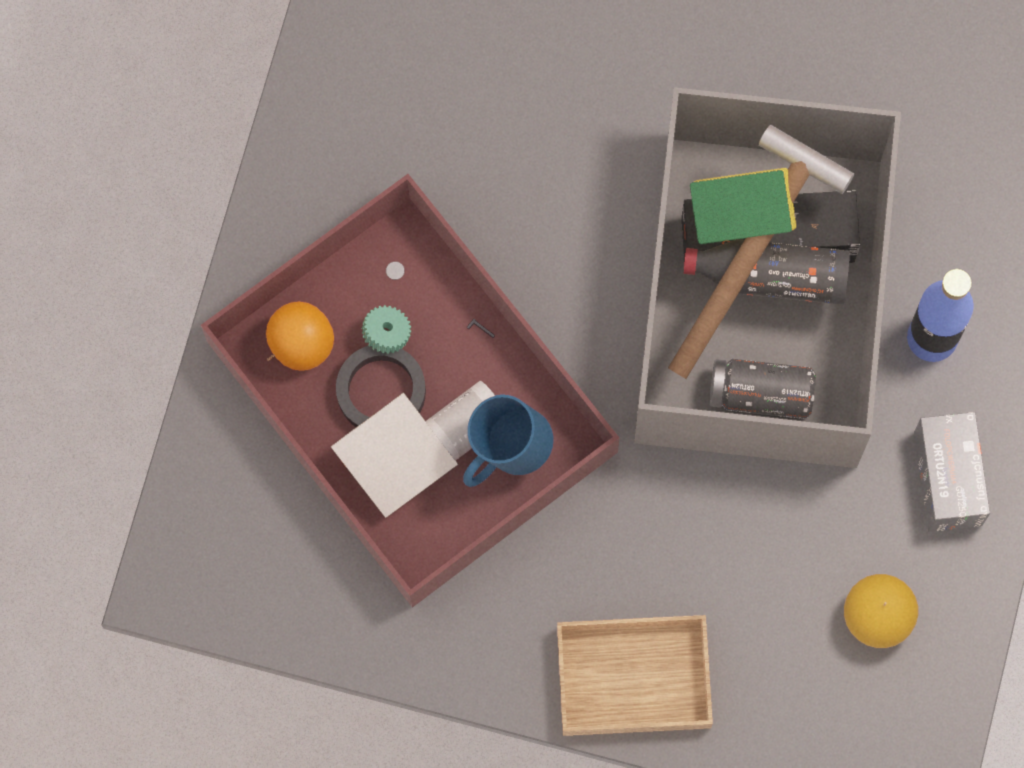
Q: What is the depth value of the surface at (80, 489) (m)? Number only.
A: 4.70
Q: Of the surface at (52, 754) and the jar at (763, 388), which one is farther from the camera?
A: surface at (52, 754)
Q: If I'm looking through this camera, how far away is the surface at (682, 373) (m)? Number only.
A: 3.67
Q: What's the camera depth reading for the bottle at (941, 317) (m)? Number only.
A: 3.63
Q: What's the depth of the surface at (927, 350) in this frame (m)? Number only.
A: 3.74
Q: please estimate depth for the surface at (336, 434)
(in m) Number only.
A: 3.77
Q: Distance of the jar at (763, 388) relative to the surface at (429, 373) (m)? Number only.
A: 0.39
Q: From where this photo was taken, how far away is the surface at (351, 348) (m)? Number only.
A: 3.79
